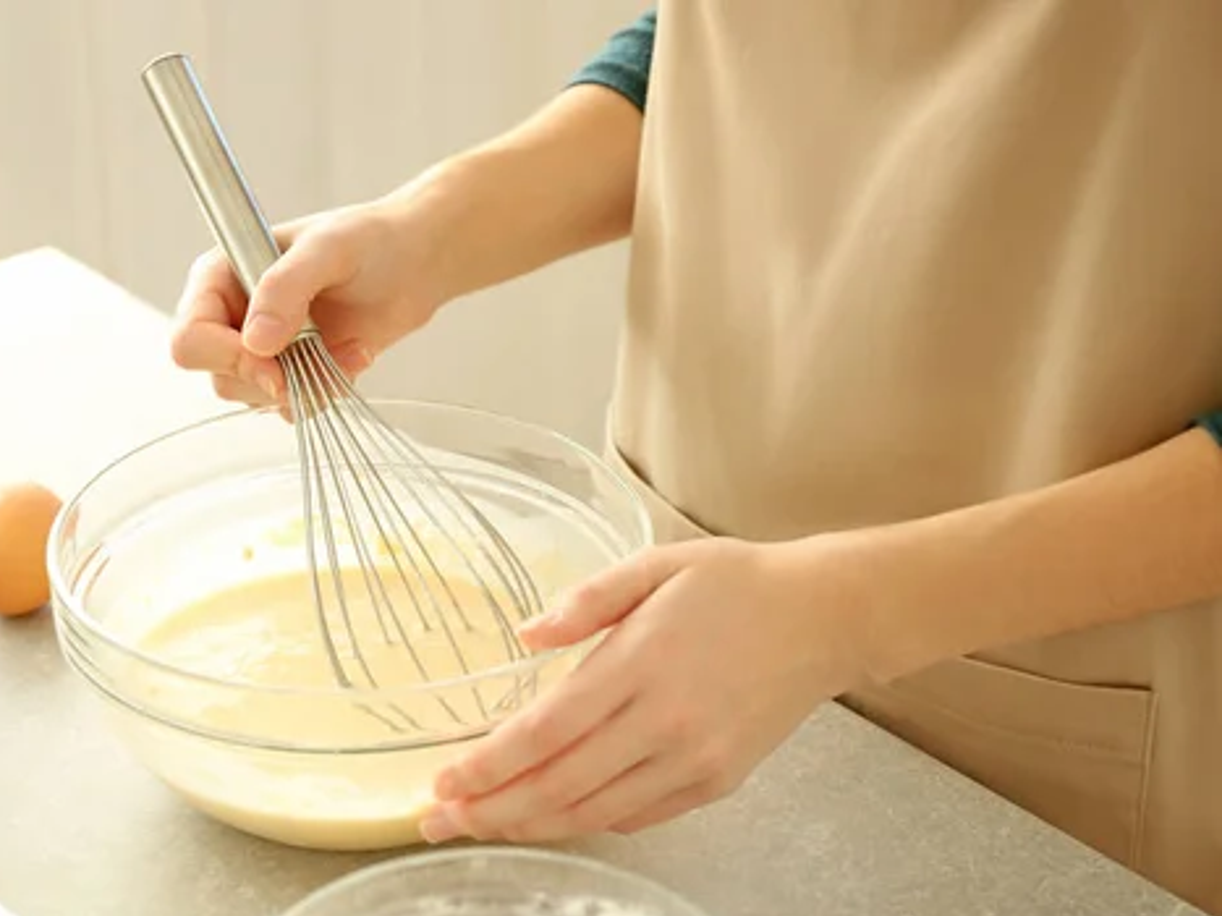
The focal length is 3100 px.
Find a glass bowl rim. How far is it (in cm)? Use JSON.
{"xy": [312, 692], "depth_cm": 103.2}
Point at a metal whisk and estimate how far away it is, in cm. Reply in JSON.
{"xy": [359, 475], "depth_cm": 122.6}
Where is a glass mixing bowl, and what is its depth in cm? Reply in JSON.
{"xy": [257, 532], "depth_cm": 126.4}
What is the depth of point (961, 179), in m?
1.184
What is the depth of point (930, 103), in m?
1.198
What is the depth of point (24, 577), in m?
1.234
